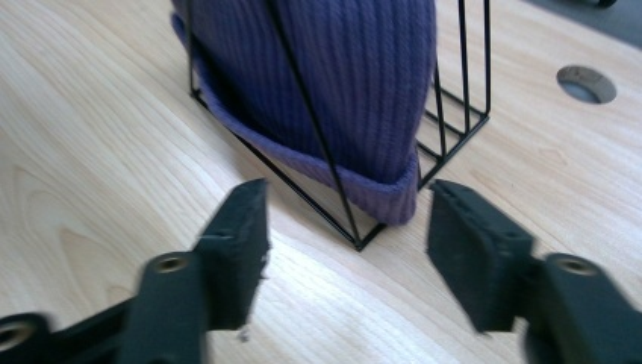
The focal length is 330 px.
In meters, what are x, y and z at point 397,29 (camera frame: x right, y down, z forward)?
(0.029, -0.058, 0.125)

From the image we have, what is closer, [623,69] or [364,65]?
[364,65]

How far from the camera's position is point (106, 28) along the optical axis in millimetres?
326

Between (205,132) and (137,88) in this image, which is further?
(137,88)

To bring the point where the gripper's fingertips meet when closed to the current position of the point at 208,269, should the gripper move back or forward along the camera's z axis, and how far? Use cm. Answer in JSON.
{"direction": "back", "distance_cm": 4.3}

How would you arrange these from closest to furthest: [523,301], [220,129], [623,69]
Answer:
[523,301] → [220,129] → [623,69]

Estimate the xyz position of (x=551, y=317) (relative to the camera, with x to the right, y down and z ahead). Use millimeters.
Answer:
(42, 25, 59)

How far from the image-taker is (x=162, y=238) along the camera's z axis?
21.2 centimetres

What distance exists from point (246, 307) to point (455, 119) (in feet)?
0.80

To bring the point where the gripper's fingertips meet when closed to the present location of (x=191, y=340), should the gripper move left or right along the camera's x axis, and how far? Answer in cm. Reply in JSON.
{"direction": "left", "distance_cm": 2.9}

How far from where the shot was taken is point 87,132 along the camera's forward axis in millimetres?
257

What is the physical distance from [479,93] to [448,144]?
6.8cm

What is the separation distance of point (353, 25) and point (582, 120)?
0.819ft

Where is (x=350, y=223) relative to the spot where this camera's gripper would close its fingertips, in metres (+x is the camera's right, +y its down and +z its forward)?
(0.009, 0.018, 0.080)

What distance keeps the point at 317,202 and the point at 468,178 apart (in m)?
0.11

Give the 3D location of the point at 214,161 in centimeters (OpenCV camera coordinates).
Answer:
(-7.9, -1.5, 24.4)

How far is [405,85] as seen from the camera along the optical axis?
137 mm

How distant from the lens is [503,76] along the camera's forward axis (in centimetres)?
29.6

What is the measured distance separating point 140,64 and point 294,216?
0.21m

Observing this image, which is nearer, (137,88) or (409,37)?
(409,37)

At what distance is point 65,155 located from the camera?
24.5 cm

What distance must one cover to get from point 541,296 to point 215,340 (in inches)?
6.62

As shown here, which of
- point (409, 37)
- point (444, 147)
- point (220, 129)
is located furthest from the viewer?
point (220, 129)

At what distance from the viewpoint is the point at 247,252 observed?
7.6 centimetres

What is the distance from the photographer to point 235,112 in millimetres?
227

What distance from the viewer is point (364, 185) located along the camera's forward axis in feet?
0.57

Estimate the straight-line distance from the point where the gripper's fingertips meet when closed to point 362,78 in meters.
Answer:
0.06
